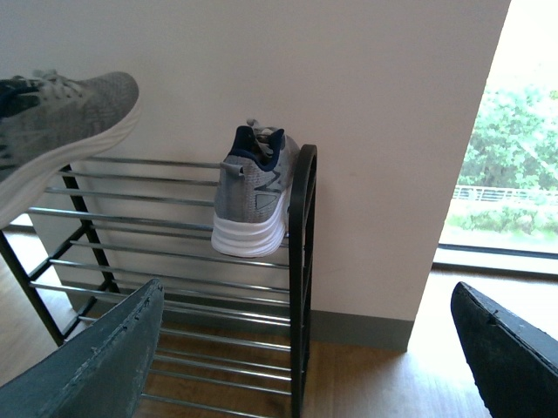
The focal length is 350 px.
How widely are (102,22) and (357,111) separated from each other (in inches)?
15.87

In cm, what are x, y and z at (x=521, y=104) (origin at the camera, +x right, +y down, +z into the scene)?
(66.5, -29.8, 94.2)

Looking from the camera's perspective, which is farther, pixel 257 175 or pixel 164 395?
pixel 164 395

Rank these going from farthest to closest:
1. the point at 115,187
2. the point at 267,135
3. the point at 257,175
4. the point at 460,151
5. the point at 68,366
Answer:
the point at 115,187
the point at 460,151
the point at 267,135
the point at 257,175
the point at 68,366

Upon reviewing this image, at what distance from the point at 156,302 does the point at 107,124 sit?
12.59 inches

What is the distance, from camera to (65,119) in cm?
33.2

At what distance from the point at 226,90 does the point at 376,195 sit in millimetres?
308

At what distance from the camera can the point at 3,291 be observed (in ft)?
3.489

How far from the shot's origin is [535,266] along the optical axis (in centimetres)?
114.7

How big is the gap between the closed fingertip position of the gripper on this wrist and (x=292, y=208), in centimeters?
31.9

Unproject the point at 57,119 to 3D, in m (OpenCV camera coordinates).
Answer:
(-0.211, -0.089, 0.326)

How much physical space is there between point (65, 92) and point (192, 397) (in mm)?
693

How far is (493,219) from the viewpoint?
3.882 ft

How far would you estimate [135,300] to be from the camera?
85mm

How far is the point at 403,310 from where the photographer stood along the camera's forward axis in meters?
0.775

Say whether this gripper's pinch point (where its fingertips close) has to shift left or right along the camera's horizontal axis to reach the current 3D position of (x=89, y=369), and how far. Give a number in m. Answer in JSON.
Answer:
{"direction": "left", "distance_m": 0.044}

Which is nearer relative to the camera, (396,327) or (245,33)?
(245,33)

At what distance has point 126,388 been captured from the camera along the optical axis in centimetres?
8.0

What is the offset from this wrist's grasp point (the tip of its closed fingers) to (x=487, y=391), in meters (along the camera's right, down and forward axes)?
(0.043, 0.021, -0.016)

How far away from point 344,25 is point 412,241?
39.8 cm

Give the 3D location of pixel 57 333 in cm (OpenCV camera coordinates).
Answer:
(-43.4, 23.4, 67.1)

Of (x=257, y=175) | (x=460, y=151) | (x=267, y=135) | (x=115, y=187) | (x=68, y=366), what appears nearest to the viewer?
(x=68, y=366)

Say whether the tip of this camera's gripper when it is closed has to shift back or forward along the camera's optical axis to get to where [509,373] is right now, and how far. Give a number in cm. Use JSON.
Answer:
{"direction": "back", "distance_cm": 2.3}

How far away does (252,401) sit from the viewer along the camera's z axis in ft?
2.530

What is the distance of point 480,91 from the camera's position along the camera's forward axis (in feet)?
1.622

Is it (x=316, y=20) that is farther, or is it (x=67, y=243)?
(x=67, y=243)

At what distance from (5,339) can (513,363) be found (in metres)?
1.183
